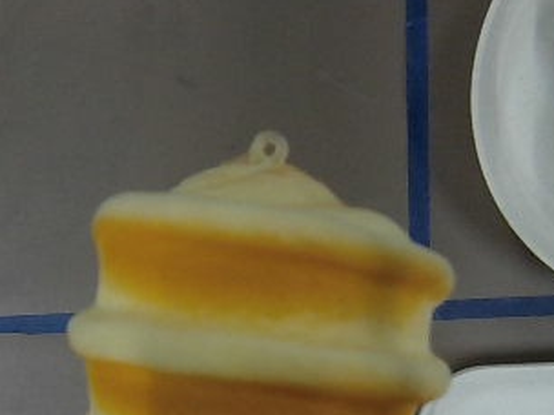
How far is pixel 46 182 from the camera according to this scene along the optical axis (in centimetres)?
40.3

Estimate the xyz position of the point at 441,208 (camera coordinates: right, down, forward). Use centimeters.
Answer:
(7.8, 0.1, 41.7)

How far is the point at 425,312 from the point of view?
0.135 metres

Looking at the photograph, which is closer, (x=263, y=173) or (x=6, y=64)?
(x=263, y=173)

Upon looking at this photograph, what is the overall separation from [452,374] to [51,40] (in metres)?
0.252

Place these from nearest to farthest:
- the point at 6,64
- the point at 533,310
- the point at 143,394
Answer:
the point at 143,394
the point at 6,64
the point at 533,310

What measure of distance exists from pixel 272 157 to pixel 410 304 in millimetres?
34

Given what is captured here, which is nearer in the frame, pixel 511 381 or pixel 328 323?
pixel 328 323

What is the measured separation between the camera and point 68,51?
0.398 metres

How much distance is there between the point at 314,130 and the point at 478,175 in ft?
0.263

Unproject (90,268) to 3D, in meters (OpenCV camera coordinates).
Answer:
(-0.091, 0.030, 0.409)

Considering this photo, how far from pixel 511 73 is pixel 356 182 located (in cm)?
8.4

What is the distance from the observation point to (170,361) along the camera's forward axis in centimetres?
12.2

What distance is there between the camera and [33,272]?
1.335ft

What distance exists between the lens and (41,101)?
39.9 cm

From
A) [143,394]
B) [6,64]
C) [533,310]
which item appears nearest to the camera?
[143,394]

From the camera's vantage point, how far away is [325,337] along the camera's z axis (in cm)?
12.7

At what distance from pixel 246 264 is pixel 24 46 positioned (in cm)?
30.7

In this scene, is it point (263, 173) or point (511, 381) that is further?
point (511, 381)

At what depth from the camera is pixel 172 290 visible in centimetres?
12.5

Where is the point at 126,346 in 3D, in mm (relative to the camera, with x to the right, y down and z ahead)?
(-22, 20, 122)

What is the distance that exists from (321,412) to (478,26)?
0.317 metres

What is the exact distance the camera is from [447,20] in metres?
0.409
